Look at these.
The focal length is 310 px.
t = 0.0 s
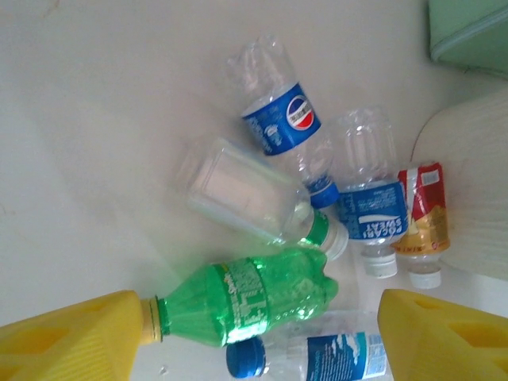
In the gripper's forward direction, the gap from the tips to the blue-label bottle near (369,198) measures 18 centimetres.
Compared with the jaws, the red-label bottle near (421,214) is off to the right.
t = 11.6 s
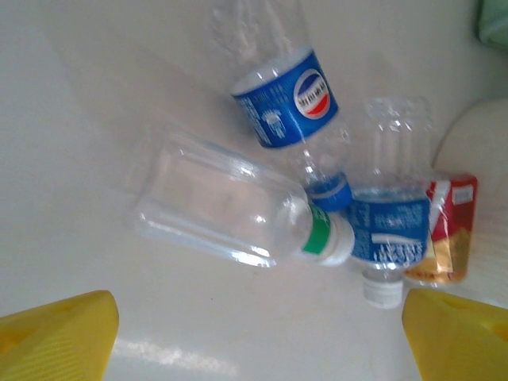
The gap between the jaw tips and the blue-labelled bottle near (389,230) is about 16 centimetres.
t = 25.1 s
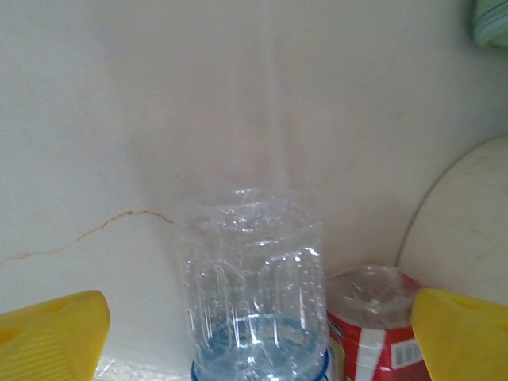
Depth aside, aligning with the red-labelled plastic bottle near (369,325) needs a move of 5 centimetres right and 4 centimetres down.
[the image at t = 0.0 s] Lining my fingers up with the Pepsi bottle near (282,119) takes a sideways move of 2 centimetres right.
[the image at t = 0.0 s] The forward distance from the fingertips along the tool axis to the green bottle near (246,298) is 10 centimetres.
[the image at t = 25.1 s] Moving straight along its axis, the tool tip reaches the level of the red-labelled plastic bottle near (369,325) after 3 centimetres.
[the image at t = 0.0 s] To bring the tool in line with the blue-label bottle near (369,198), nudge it right.
